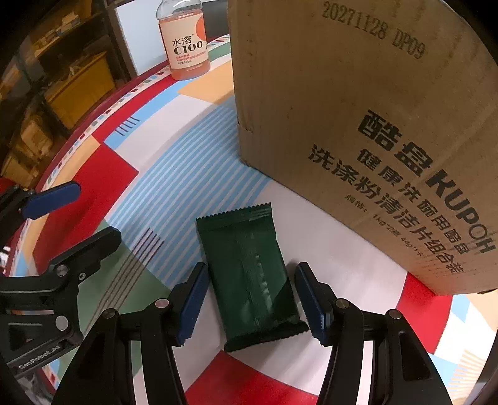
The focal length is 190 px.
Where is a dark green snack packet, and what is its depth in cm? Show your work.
Location: (249, 279)
Edges: (213, 285), (285, 268)
Span in pixels = √((285 − 213)² + (285 − 268)²) = 74 px
Physical span ≈ 4.7 cm
Depth = focal length × physical span ÷ span in pixels = 190 × 4.7 ÷ 74 = 12.1 cm
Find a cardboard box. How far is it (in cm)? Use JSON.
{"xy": [367, 106], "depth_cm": 5.2}
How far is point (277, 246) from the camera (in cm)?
12.3
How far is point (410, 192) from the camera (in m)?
0.066
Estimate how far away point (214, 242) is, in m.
0.125
